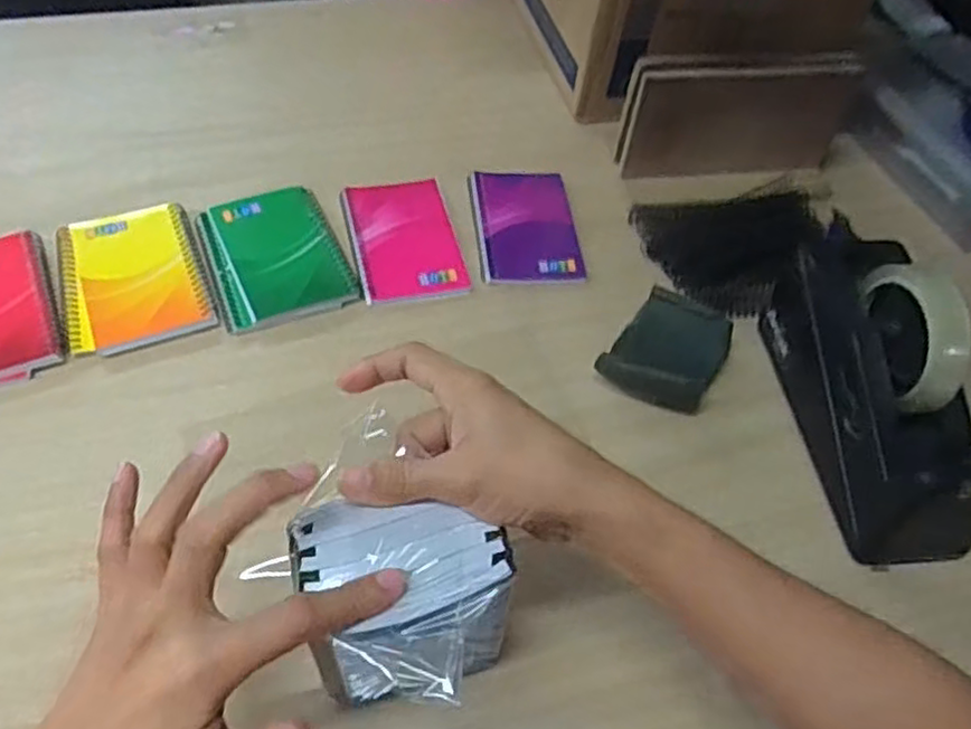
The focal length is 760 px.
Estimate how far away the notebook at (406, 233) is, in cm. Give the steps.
Edges: (390, 184), (419, 299)
Real size ≈ 9.9 cm
Size in pixels = √((419 - 390)² + (299 - 184)²) = 119 px
Depth = focal length · real size / size in pixels = 760 · 9.9 / 119 = 63.2 cm
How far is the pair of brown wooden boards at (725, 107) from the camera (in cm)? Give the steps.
Edges: (621, 118), (847, 110)
Real size ≈ 20.3 cm
Size in pixels = √((847 - 621)² + (118 - 110)²) = 226 px
Depth = focal length · real size / size in pixels = 760 · 20.3 / 226 = 68.3 cm
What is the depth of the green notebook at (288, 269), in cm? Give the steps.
Edges: (210, 273), (338, 238)
Real size ≈ 10.5 cm
Size in pixels = √((338 - 210)² + (273 - 238)²) = 133 px
Depth = focal length · real size / size in pixels = 760 · 10.5 / 133 = 60.0 cm
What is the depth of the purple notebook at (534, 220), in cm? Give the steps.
Edges: (468, 177), (586, 277)
Real size ≈ 13.2 cm
Size in pixels = √((586 - 468)² + (277 - 177)²) = 155 px
Depth = focal length · real size / size in pixels = 760 · 13.2 / 155 = 64.7 cm
